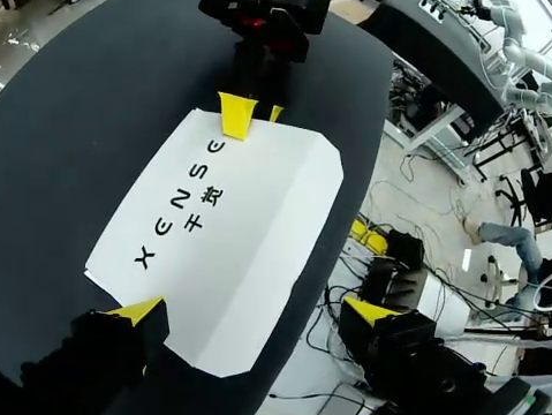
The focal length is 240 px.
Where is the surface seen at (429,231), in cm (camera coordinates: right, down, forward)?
(95.1, 13.5, 128.7)

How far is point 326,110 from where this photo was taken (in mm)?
325

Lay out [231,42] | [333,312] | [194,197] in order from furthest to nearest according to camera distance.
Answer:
[333,312]
[231,42]
[194,197]

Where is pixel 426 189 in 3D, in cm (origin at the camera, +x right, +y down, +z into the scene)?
(99.3, -12.3, 137.7)

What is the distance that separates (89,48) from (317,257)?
51.0 cm

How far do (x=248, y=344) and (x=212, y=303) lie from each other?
36 millimetres

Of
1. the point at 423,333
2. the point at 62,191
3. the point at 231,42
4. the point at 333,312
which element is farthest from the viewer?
the point at 333,312

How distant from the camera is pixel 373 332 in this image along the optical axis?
7.4 cm

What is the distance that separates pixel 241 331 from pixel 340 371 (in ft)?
3.22

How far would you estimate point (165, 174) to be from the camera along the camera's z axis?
7.43 inches

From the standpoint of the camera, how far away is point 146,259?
152mm

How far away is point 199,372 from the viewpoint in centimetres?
19.4

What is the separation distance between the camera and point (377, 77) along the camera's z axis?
1.268ft

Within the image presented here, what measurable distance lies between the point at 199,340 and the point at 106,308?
14.6 cm

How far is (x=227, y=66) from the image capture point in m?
0.31

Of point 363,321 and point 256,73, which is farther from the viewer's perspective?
point 256,73

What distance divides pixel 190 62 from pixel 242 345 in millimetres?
357

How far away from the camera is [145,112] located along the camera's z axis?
259 mm

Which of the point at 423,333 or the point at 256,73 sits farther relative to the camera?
the point at 256,73

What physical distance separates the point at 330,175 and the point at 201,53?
289 mm

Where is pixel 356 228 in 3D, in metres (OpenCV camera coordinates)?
(0.382, 0.098, 1.104)

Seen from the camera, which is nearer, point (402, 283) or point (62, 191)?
point (62, 191)

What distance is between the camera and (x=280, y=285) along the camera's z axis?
151 millimetres
